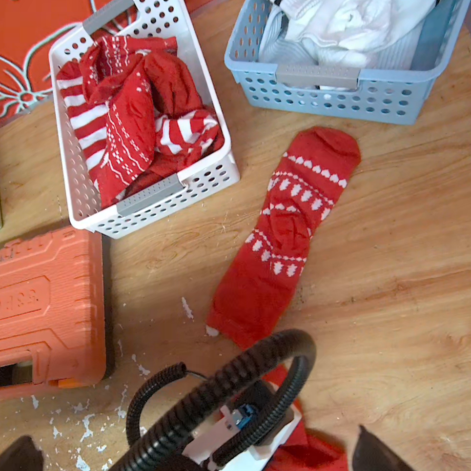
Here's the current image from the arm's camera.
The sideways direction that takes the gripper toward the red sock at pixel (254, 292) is right.
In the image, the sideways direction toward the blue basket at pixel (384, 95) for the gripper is right.
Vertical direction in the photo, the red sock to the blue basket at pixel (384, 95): up.
